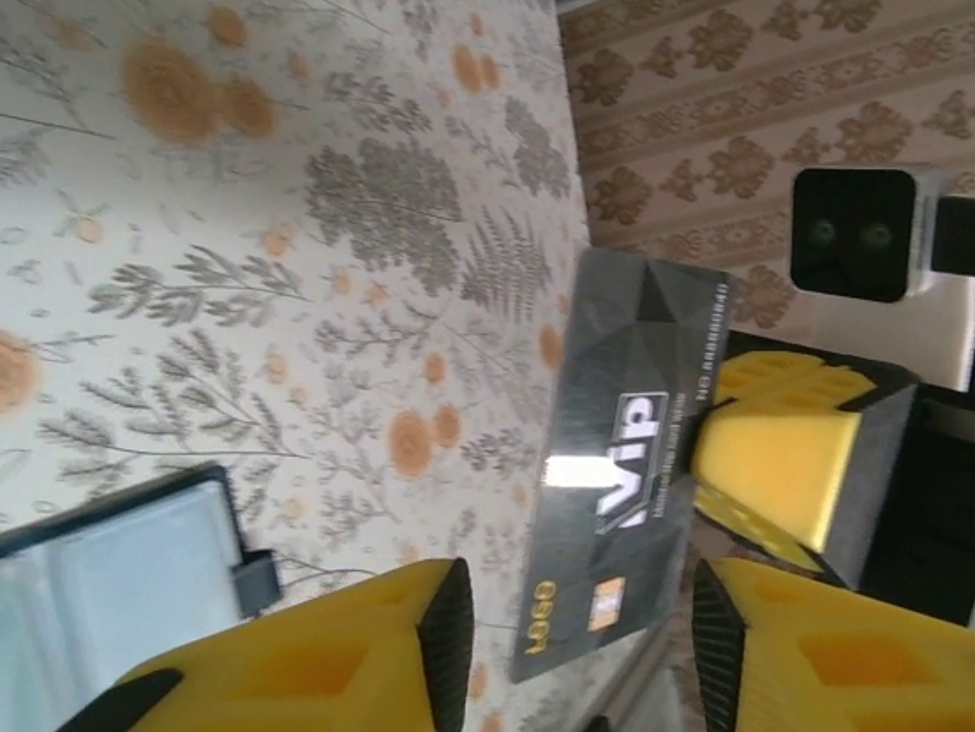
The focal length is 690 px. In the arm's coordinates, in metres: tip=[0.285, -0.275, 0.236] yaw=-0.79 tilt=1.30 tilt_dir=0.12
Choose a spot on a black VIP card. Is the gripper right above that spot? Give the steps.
Black VIP card: pixel (647, 327)
Going straight down, the gripper lands: left of the picture
Offset right in the picture ≈ 0.029 m
Offset up in the picture ≈ 0.051 m
Picture right, in the arm's axes = (cos(yaw), sin(yaw)) = (cos(-0.79), sin(-0.79)) = (0.704, -0.710)
Picture up, in the arm's axes = (-sin(yaw), cos(yaw)) = (0.710, 0.704)
Move = offset right × picture right + offset up × picture up = 0.029 × (0.704, -0.710) + 0.051 × (0.710, 0.704) = (0.057, 0.015) m
New position = tip + move = (0.285, -0.275) + (0.057, 0.015) = (0.342, -0.260) m
Length of the move = √(0.057² + 0.015²) = 0.059 m
Lined up (within 0.02 m)? 0.059 ≥ 0.02, so no
